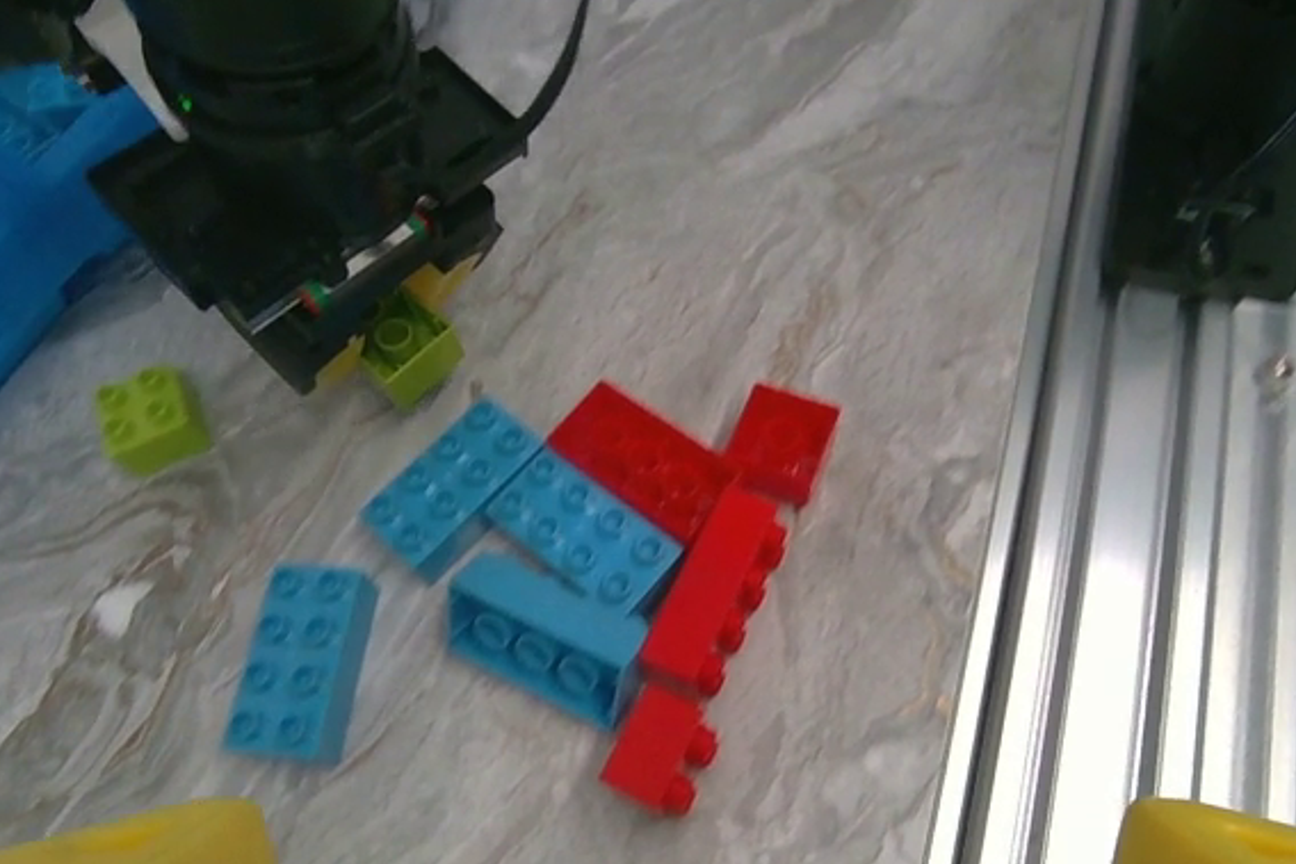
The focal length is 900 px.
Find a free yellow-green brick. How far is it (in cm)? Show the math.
Location: (151, 416)
Edges: (132, 373), (170, 469)
Span in pixels = sqrt((170 - 132)**2 + (469 - 373)**2) = 103 px
Physical span ~ 3.9 cm
Distance from the camera = focal length * physical span / span in pixels = 900 * 3.9 / 103 = 34.1 cm
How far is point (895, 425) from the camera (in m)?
0.33
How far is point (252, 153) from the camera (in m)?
0.21
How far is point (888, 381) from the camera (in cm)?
33.9
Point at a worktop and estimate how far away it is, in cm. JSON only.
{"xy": [849, 194], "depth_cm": 37.9}
